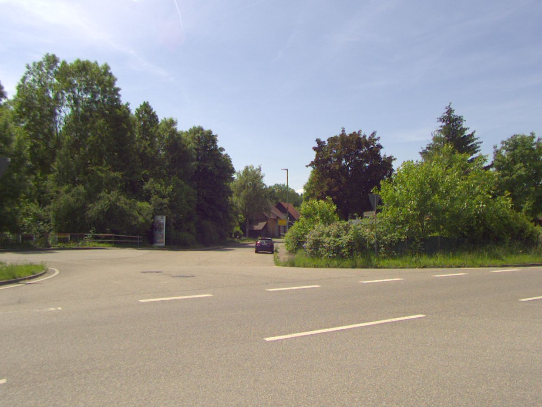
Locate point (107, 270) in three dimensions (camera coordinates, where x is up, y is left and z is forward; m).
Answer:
(-2.15, 5.49, 14.03)

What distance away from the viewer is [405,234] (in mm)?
19444

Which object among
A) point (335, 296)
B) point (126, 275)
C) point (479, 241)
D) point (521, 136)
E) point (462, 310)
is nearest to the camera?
point (462, 310)

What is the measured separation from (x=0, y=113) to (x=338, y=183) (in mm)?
32528

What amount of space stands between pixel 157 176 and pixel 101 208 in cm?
795

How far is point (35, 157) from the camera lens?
4616 centimetres

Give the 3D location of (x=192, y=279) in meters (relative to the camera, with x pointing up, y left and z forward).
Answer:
(-1.93, 2.08, 11.23)

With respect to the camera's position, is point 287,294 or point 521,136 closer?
point 287,294

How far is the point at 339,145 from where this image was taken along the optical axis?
47.9 m

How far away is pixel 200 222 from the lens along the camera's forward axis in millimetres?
51055

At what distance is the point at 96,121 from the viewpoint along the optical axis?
174 ft

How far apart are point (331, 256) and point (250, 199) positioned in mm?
58811

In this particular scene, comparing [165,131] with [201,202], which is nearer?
[165,131]

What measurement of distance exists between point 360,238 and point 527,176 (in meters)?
58.3

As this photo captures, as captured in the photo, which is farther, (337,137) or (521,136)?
(521,136)

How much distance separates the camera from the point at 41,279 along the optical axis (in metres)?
11.3

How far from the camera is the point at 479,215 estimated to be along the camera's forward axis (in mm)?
20824

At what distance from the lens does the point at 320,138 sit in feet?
169

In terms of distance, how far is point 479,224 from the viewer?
2068 cm

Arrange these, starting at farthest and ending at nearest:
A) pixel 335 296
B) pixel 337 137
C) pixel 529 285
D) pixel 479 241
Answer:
pixel 337 137, pixel 479 241, pixel 529 285, pixel 335 296

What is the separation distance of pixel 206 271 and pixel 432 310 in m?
8.35

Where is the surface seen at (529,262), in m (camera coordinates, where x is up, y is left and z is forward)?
(-2.17, -9.74, 16.60)

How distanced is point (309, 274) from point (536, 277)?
19.7ft
